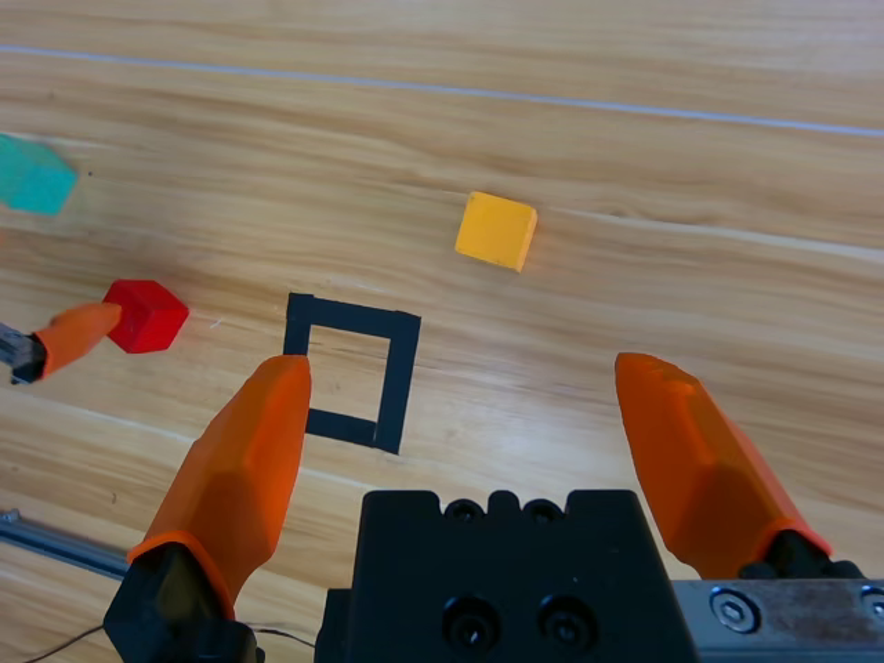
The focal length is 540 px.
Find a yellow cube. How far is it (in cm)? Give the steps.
Position in the image: (497, 228)
Opposite edges: (462, 220), (531, 240)
Size in pixels = √((531 − 462)² + (240 − 220)²) = 72 px
True size ≈ 4.3 cm
Distance from the camera = focal length × true size / size in pixels = 540 × 4.3 / 72 = 32.2 cm
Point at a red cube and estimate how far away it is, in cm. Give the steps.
Position in the image: (144, 316)
Opposite edges: (146, 281), (146, 352)
Size in pixels = 352 − 281 = 71 px
True size ≈ 5.5 cm
Distance from the camera = focal length × true size / size in pixels = 540 × 5.5 / 71 = 41.8 cm
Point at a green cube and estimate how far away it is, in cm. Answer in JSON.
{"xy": [36, 176], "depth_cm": 40.6}
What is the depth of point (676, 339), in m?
0.347
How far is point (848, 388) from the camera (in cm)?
32.8
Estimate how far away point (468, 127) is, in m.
0.362
